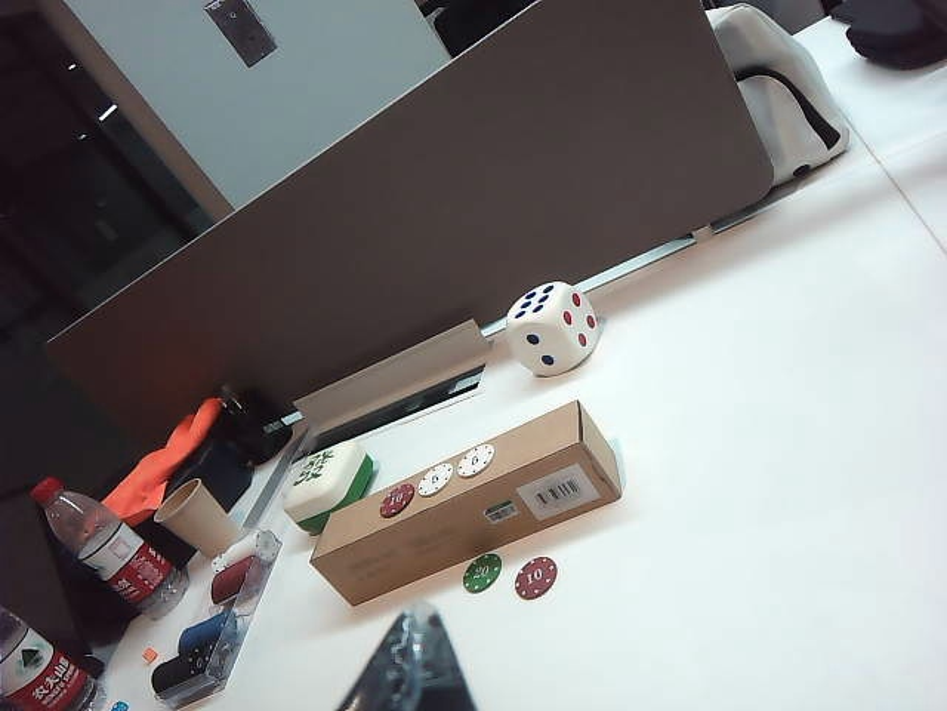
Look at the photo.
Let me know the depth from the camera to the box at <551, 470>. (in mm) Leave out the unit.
555
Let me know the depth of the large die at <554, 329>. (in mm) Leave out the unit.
748
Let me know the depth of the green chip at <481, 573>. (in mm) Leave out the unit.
586
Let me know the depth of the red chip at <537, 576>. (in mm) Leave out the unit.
543
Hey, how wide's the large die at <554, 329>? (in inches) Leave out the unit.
4.1
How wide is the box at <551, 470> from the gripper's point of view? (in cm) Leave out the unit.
8.9
